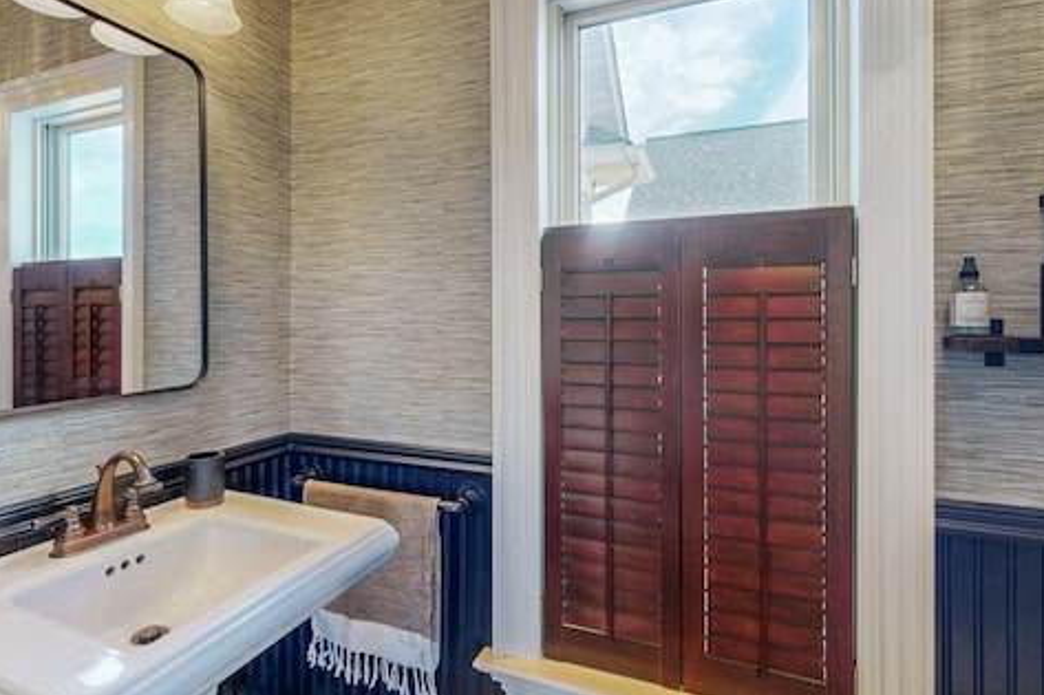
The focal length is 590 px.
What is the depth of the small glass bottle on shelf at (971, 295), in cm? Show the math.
Endpoints: (969, 255), (969, 335)
True size ≈ 13.4 cm
Apparent size = 335 − 255 = 80 px
Distance from the camera = focal length × true size ÷ apparent size = 590 × 13.4 ÷ 80 = 98.8 cm
